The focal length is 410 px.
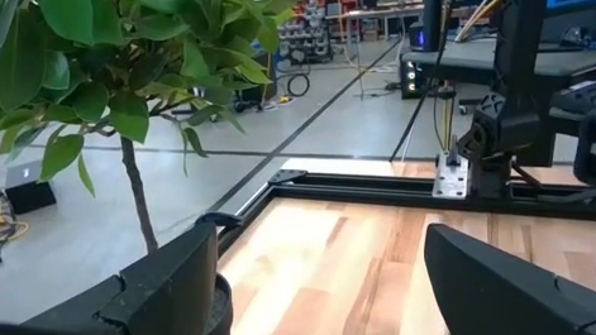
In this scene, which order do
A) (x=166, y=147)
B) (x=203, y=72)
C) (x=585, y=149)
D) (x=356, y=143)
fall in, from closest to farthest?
(x=203, y=72)
(x=585, y=149)
(x=356, y=143)
(x=166, y=147)

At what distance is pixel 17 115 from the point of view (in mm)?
227

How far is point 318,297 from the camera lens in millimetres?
501

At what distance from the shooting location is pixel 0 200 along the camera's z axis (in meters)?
2.899

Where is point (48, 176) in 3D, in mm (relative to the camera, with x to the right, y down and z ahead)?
(-159, 6, 254)

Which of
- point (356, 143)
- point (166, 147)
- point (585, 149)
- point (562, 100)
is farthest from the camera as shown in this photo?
point (166, 147)

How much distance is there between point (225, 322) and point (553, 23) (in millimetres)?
1048

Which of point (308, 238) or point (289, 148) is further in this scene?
point (289, 148)

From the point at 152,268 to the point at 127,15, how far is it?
0.599 ft

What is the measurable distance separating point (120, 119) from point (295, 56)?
528.3cm

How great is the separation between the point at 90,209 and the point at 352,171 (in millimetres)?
2559

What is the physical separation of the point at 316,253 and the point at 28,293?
6.745ft

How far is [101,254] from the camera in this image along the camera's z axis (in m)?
2.267

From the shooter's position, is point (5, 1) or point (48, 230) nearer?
point (5, 1)

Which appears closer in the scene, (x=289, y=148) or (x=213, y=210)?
(x=213, y=210)

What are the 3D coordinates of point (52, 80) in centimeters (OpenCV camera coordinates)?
(-12.0, -4.3, 19.6)

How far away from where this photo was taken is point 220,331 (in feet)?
1.138

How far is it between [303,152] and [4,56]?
315.4cm

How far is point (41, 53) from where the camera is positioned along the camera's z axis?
0.634ft

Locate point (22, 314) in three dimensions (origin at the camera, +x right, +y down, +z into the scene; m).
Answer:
(-1.300, 0.692, 1.871)

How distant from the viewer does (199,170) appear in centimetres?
326.4

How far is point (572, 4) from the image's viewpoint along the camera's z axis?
2.786 ft

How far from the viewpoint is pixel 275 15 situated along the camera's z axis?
0.955 ft
